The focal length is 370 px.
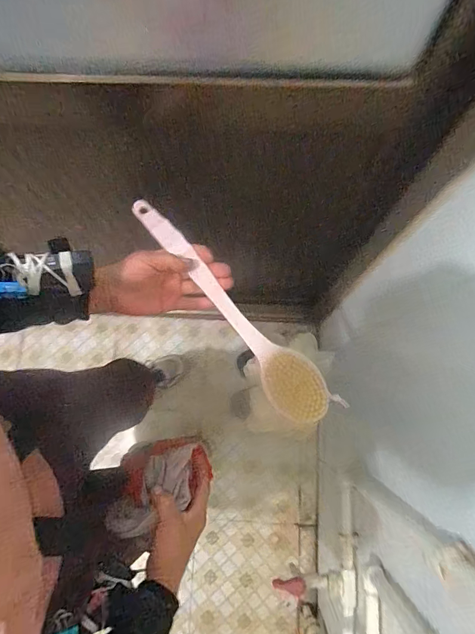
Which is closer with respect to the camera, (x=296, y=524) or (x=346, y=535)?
(x=346, y=535)

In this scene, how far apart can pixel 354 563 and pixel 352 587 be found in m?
0.057

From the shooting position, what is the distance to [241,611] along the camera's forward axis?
3.532 feet

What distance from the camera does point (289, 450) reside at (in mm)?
1116

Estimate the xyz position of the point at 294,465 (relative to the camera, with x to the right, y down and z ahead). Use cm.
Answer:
(17.4, 45.3, 111.6)

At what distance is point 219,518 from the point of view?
3.640 ft

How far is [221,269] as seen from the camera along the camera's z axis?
1.405 ft

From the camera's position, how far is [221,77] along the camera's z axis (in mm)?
348

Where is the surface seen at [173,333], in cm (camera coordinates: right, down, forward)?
(-21.8, 5.6, 124.0)

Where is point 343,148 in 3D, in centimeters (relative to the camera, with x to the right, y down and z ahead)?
(12.2, -19.5, 42.2)

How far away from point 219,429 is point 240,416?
0.077 meters

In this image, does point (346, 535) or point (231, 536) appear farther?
point (231, 536)

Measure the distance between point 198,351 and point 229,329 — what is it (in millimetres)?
128

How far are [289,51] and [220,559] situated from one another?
1237 mm

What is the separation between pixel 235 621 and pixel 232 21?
1377 millimetres

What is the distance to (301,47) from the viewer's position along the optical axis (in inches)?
14.32

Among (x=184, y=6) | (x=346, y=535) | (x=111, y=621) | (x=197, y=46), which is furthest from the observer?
(x=346, y=535)

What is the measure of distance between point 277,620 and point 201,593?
0.233 metres

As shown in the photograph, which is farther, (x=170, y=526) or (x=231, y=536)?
(x=231, y=536)

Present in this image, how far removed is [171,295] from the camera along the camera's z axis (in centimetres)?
43.0

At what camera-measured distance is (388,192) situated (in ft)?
1.476

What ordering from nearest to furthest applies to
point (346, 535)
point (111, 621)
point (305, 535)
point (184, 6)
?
point (184, 6)
point (111, 621)
point (346, 535)
point (305, 535)

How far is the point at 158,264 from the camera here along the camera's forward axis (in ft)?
1.330
